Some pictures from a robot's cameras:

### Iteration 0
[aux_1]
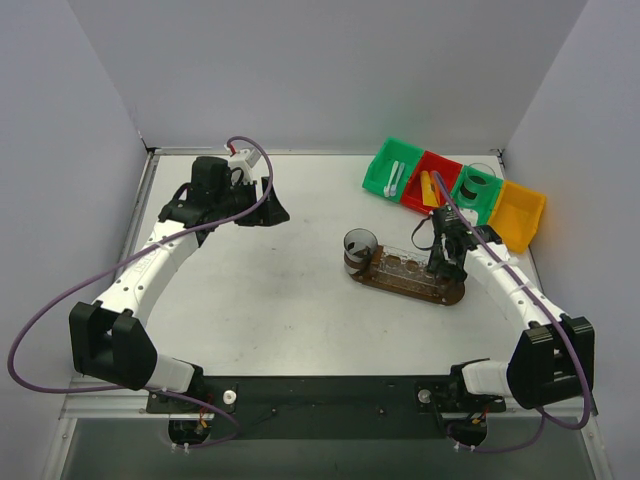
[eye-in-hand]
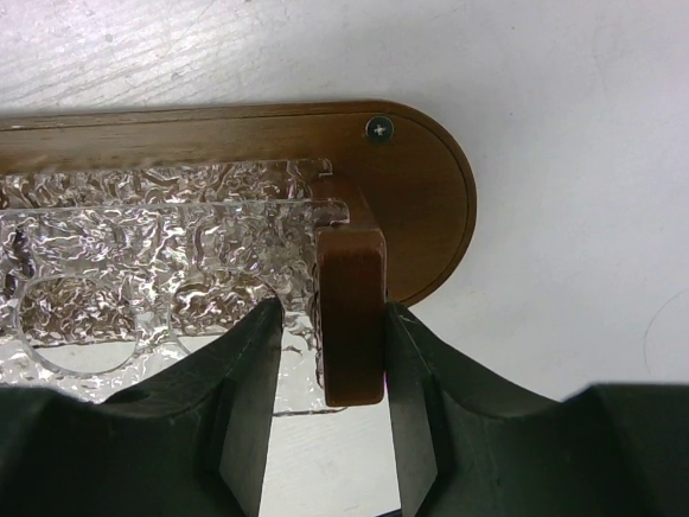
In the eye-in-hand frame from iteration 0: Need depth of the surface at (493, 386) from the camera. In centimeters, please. 8.0 cm.

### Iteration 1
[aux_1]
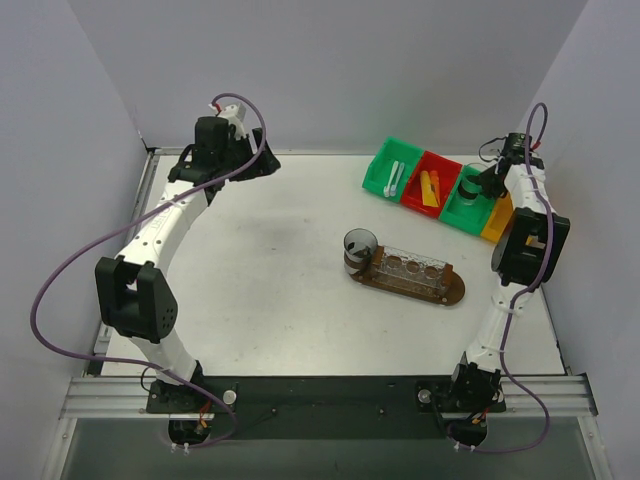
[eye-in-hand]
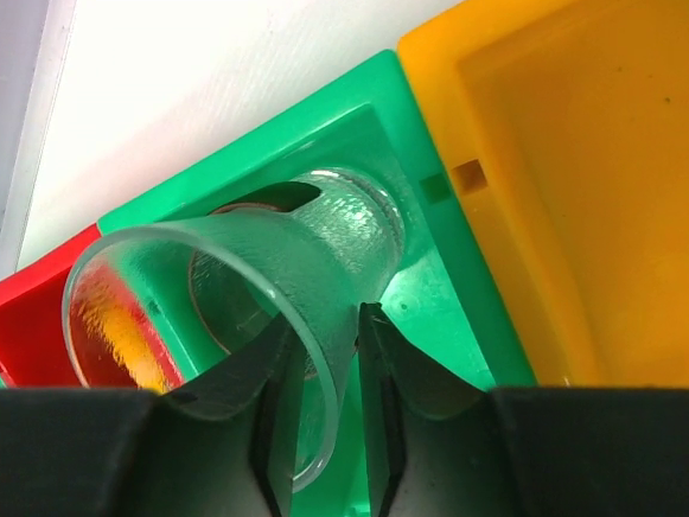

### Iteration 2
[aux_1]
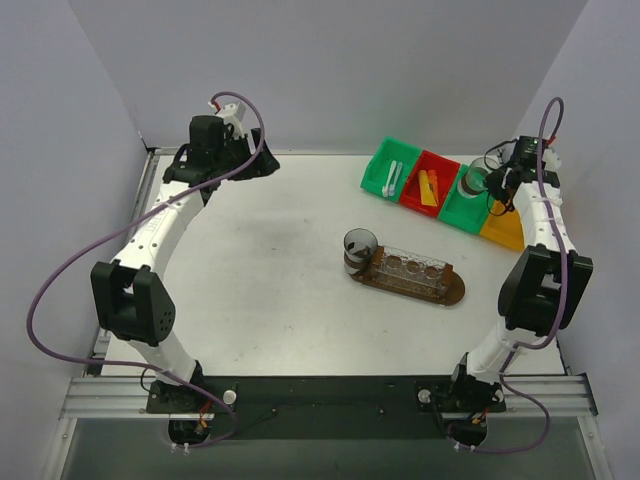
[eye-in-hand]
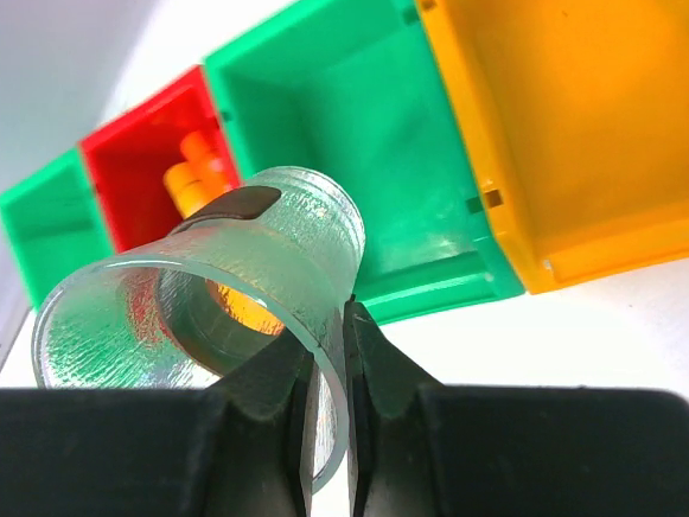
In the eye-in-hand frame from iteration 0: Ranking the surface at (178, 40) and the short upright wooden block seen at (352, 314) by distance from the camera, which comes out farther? The surface at (178, 40).
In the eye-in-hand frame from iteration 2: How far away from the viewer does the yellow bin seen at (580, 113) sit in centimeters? 24.6 cm.
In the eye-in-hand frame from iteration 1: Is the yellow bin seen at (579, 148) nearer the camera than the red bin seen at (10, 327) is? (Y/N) Y.
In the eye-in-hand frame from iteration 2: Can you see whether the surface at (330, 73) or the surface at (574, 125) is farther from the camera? The surface at (330, 73).
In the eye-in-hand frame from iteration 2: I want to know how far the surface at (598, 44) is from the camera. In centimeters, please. 23.7 cm.
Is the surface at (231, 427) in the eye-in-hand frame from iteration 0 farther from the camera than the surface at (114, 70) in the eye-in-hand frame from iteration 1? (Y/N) N.
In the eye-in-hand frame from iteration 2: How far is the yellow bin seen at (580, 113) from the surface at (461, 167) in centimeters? 9.0 cm.
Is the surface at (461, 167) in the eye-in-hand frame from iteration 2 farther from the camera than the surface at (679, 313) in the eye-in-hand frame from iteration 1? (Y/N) Y.
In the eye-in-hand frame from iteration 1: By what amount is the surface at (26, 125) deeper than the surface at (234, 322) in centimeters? 9.6 cm.
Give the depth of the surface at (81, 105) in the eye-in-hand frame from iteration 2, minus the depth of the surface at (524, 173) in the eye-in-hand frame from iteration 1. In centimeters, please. 23.4 cm.
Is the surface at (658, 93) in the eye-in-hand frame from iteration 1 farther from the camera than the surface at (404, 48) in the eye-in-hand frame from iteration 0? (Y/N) N.
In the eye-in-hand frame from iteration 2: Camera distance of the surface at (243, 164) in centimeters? 25.5 cm.
